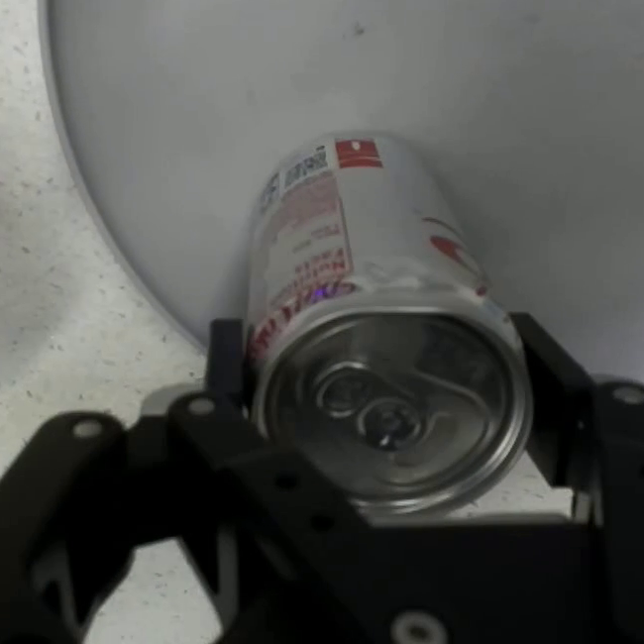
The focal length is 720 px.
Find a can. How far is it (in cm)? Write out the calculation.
Position in the image: (392, 392)
Edge pixels: (255, 394), (483, 271)
Size in pixels = sqrt((483 - 255)**2 + (394 - 271)**2) = 259 px
Actual size ~ 5.4 cm
Distance from the camera = focal length * actual size / size in pixels = 720 * 5.4 / 259 = 15.0 cm
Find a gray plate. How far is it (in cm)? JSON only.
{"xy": [616, 72], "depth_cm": 20.8}
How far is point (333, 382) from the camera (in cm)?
14.7
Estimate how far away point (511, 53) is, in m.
0.208
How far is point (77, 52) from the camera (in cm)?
20.8
